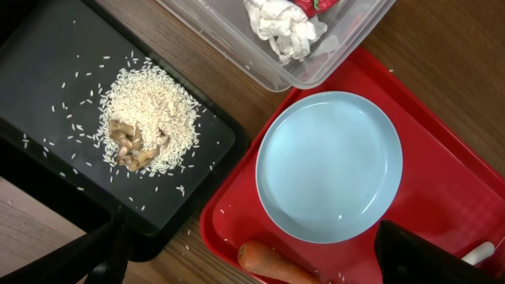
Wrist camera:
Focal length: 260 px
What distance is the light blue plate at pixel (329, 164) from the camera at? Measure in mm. About 325 mm
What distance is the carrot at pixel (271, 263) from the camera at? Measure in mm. About 300 mm
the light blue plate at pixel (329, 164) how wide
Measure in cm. About 18.2 cm
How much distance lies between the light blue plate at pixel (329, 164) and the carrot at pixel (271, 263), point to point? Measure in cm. About 13.8 cm
